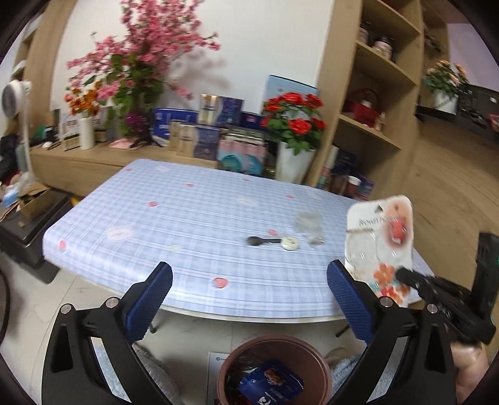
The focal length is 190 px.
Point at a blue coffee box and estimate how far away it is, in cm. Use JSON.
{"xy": [163, 116], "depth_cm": 91.7}
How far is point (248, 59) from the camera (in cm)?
84.4
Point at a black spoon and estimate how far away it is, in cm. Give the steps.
Location: (253, 241)
Opposite edges: (246, 241), (281, 241)
Size in the image = 281 - 246 = 35 px
Physical size ≈ 8.6 cm
Depth = focal length * physical size / size in the image = 190 * 8.6 / 35 = 46.7 cm
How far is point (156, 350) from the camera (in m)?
0.504
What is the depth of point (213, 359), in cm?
49.6
